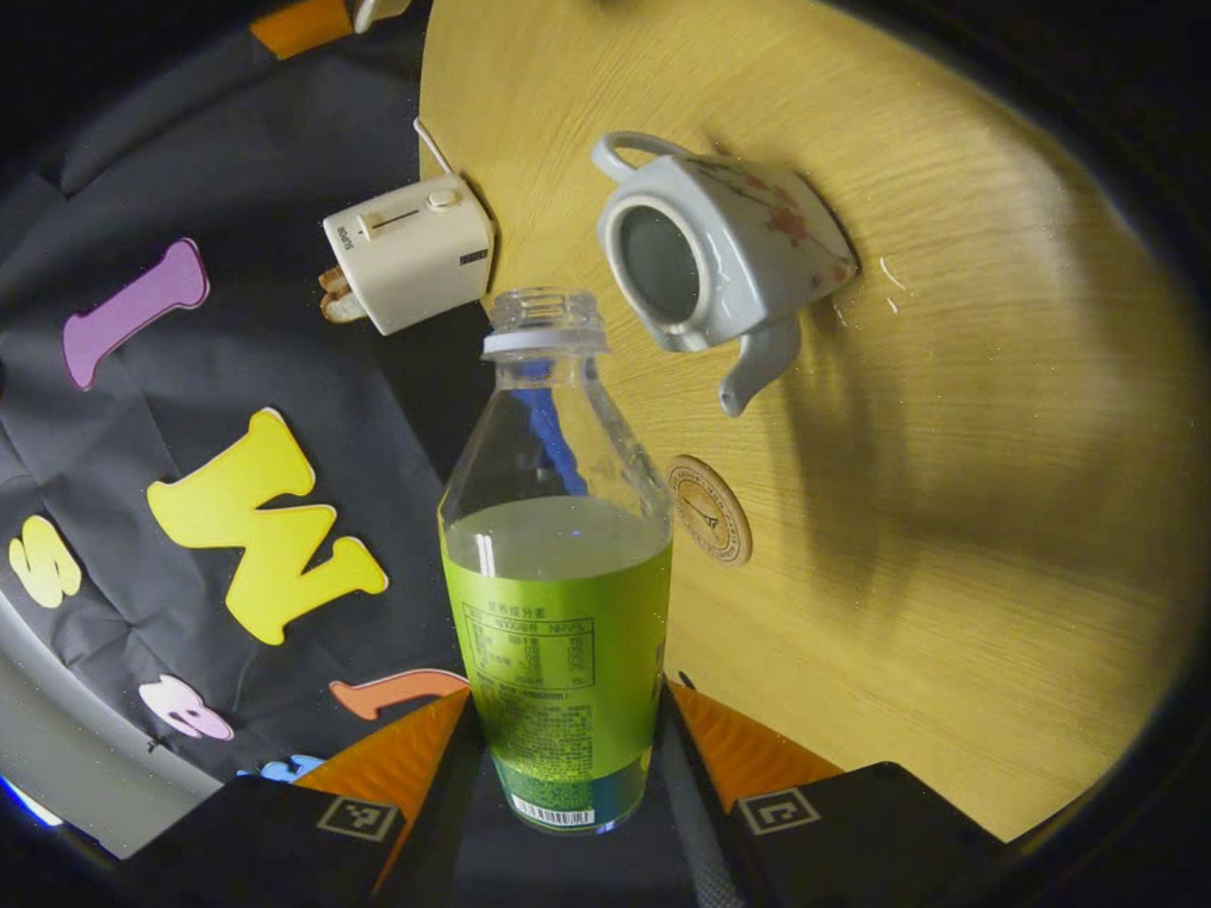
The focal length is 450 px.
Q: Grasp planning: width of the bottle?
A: 5 cm
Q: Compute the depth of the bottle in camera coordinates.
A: 9 cm
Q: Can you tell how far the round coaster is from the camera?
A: 32 cm
